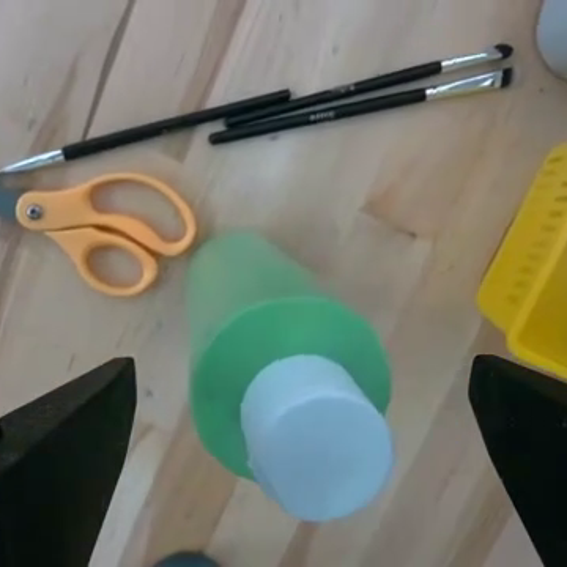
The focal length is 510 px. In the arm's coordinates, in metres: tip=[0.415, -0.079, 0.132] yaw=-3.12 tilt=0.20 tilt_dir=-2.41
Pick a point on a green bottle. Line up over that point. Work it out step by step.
Green bottle: pixel (277, 386)
Spot straight below the gripper: (305, 377)
Error right in the picture ≈ -0.008 m
Error up in the picture ≈ 0.002 m
Picture right, in the arm's axes = (cos(yaw), sin(yaw)) = (cos(-3.12), sin(-3.12)) = (-1.000, -0.022)
Picture up, in the arm's axes = (-sin(yaw), cos(yaw)) = (0.022, -1.000)
Move = error right × picture right + error up × picture up = -0.008 × (-1.000, -0.022) + 0.002 × (0.022, -1.000) = (0.008, -0.002) m
Goal = tip + move = (0.415, -0.079) + (0.008, -0.002) = (0.423, -0.081) m
Distance to move = √(0.008² + (-0.002)²) = 0.008 m
Lined up before the move (within 0.02 m)? 0.008 < 0.02, so yes
